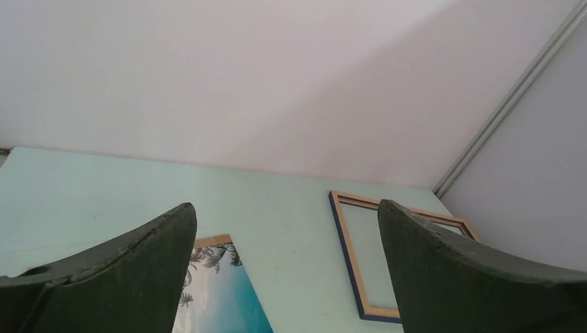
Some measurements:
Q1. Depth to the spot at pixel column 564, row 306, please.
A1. roughly 4.9 centimeters

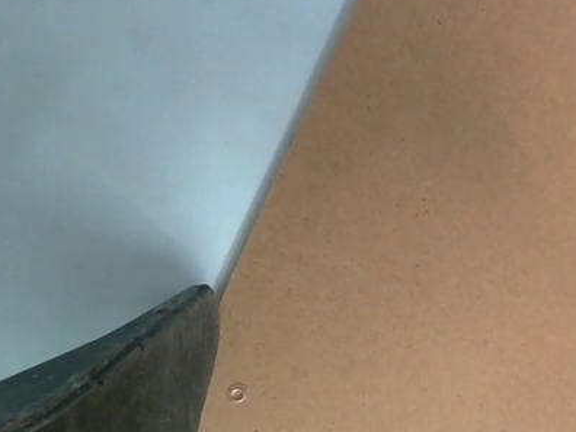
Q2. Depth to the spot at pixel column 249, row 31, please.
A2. roughly 14.5 centimeters

